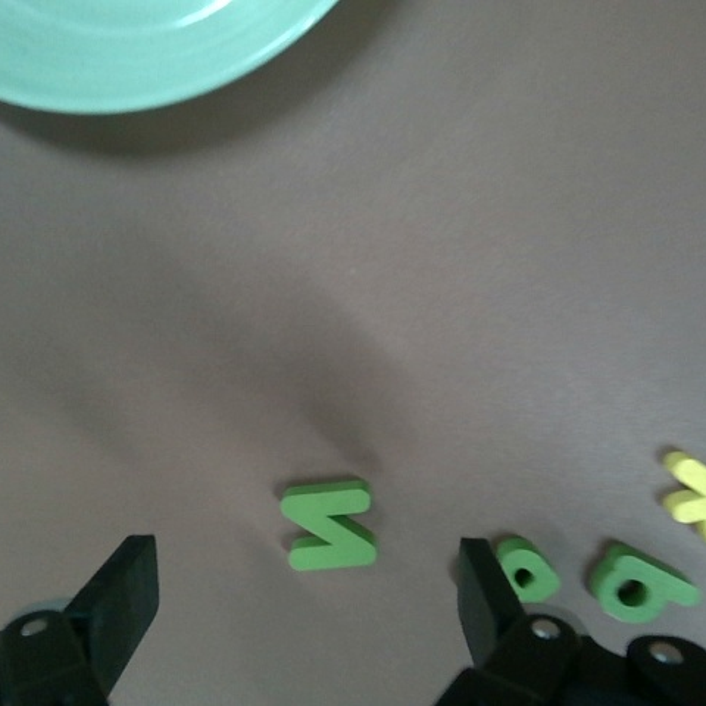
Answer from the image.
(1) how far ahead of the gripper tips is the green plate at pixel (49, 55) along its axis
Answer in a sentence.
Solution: The fingertips would draw even with the green plate at pixel (49, 55) after a forward move of 0.021 metres.
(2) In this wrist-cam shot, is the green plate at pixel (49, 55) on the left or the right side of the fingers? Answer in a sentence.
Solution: To line up with the green plate at pixel (49, 55), the gripper must shift left.
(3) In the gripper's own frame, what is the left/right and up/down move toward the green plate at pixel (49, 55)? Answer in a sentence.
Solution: The in-plane displacement from the gripper axis to the green plate at pixel (49, 55) amounts to 0.079 metres left and 0.154 metres up.
